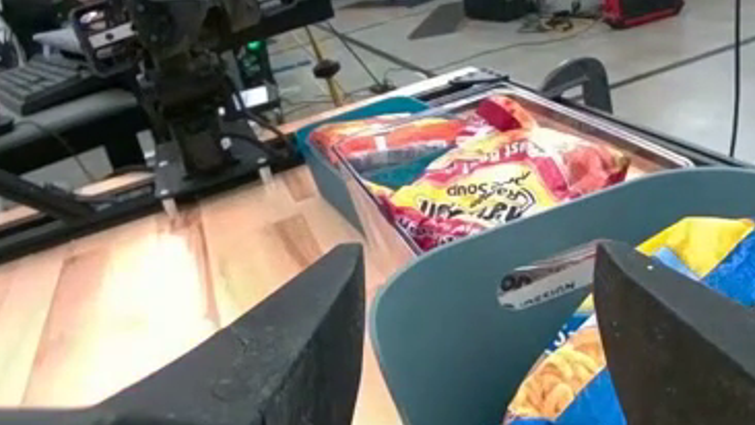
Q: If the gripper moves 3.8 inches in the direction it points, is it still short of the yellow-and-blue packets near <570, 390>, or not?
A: no
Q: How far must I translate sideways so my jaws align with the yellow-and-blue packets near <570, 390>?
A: 1.4 inches right
